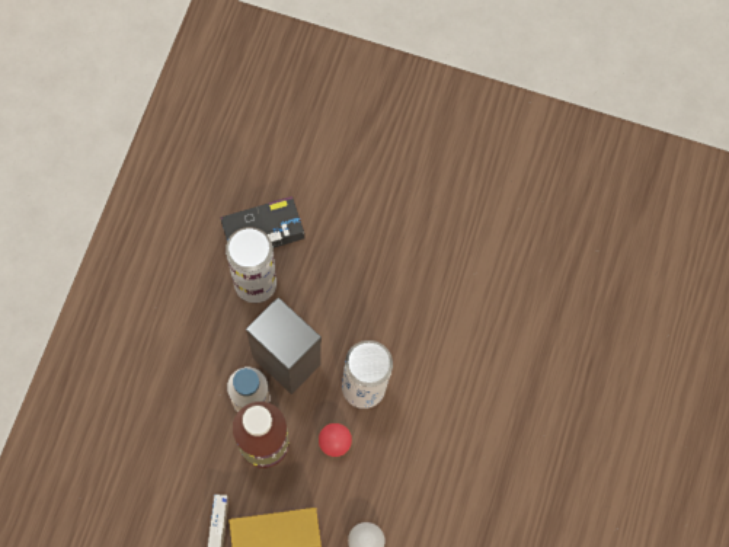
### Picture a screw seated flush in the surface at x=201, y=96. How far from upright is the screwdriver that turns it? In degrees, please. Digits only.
0

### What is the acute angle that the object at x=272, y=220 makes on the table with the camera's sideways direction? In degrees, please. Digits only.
18

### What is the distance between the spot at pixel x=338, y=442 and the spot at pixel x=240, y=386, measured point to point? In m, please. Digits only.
0.139

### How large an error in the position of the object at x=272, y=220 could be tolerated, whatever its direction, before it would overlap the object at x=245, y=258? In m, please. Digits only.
0.012

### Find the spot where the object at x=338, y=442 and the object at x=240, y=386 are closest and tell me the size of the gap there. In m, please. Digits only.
0.073

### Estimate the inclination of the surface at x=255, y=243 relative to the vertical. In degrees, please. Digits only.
90

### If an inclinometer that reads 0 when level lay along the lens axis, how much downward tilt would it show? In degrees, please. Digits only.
71

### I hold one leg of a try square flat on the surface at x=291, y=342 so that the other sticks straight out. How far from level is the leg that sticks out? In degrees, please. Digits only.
90

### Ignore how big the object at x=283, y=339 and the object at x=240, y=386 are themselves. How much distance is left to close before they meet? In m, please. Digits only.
0.015

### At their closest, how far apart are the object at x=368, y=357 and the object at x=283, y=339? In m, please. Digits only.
0.033

